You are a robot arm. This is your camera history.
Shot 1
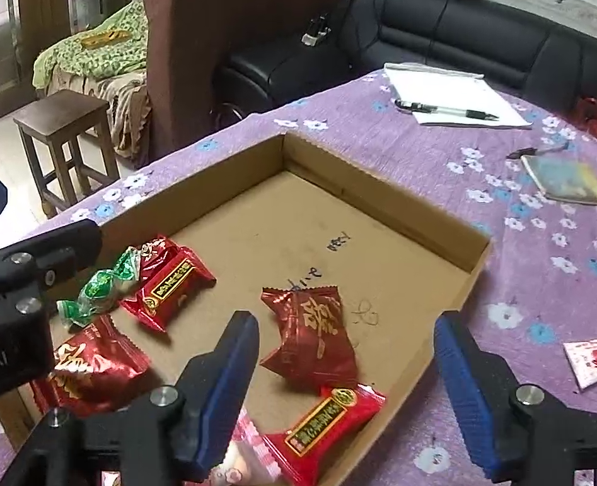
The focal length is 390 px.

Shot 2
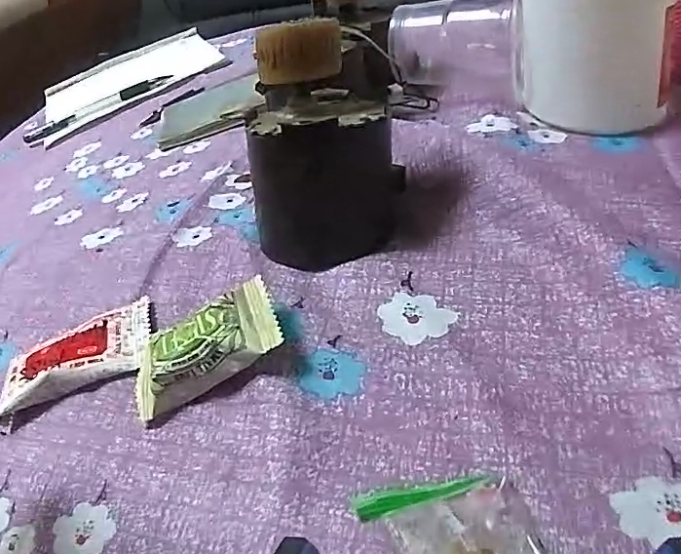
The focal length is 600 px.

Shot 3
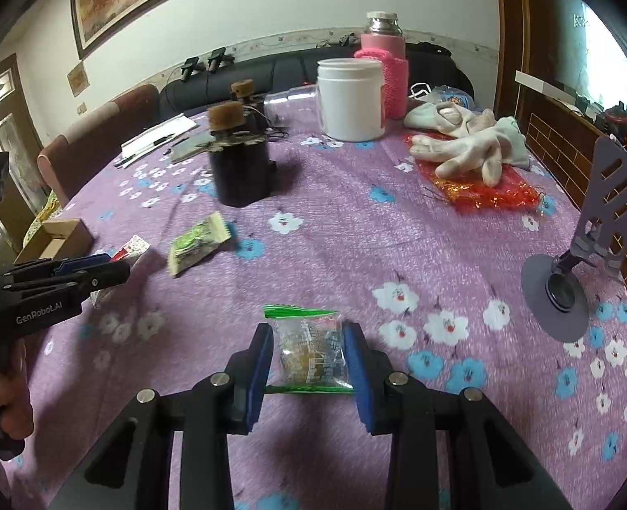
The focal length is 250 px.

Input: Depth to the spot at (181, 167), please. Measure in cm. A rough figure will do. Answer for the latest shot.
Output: The spot at (181, 167) sits about 32 centimeters away.
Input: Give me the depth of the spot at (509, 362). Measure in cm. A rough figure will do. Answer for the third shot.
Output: The camera is 10 centimeters from the spot at (509, 362).
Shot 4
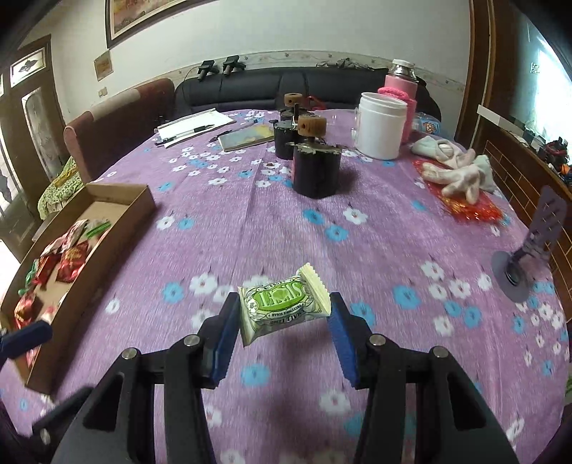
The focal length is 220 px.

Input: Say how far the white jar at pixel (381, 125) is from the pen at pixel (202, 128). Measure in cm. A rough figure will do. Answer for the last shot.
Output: Roughly 41 centimeters in a straight line.
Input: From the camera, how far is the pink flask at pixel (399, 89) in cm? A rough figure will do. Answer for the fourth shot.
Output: I'd estimate 30 centimeters.
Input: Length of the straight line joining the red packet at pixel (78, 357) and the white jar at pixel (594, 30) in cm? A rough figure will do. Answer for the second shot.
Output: 27 centimeters or so.
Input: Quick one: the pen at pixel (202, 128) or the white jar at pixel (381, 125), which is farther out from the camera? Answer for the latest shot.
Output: That would be the pen.
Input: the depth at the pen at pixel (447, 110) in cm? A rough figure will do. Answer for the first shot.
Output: It's roughly 48 centimeters from the lens.
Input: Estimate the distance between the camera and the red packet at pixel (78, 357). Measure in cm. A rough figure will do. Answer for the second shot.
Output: It's 22 centimeters away.
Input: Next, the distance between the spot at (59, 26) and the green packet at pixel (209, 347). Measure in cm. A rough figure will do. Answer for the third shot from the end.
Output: They're about 164 centimeters apart.
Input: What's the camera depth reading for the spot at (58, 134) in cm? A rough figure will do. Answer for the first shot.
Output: I'd say 101 centimeters.
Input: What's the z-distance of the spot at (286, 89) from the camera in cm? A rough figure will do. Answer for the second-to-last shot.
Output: About 108 centimeters from the camera.
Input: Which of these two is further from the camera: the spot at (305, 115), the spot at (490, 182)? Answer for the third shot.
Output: The spot at (305, 115).
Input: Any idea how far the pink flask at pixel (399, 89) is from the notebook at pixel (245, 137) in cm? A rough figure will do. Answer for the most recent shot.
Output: Straight line: 32 centimeters.
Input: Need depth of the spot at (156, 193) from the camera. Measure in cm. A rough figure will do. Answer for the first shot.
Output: Maybe 27 centimeters.
